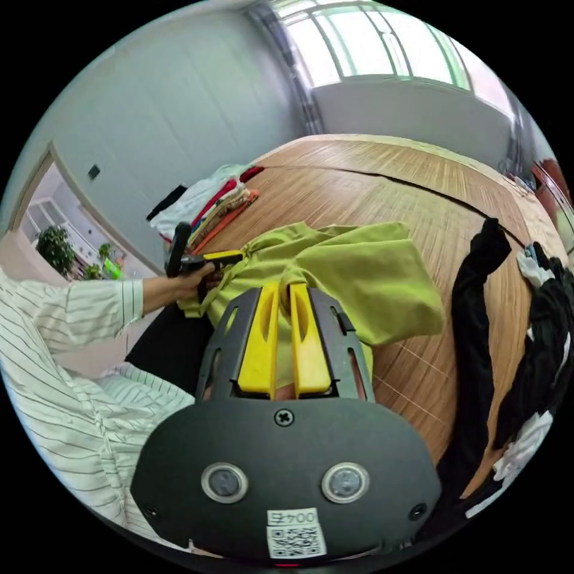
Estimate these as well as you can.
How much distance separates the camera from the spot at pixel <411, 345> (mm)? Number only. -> 225
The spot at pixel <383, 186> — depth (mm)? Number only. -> 463
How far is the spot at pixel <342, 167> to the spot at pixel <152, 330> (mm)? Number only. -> 959
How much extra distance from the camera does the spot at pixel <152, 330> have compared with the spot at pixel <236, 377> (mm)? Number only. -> 306
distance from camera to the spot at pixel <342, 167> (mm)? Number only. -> 618
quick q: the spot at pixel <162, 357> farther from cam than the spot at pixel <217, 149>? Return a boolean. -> False
